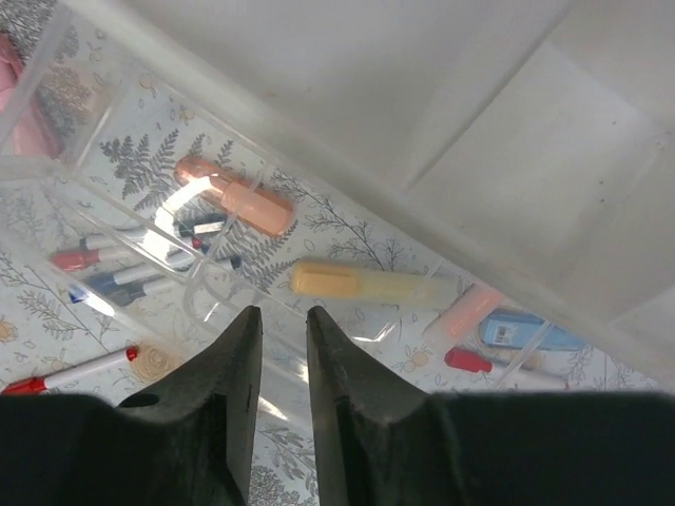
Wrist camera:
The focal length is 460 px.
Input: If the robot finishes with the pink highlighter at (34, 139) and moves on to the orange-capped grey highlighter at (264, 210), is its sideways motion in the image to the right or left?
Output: right
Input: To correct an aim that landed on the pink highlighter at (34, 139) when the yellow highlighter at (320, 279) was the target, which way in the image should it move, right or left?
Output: right
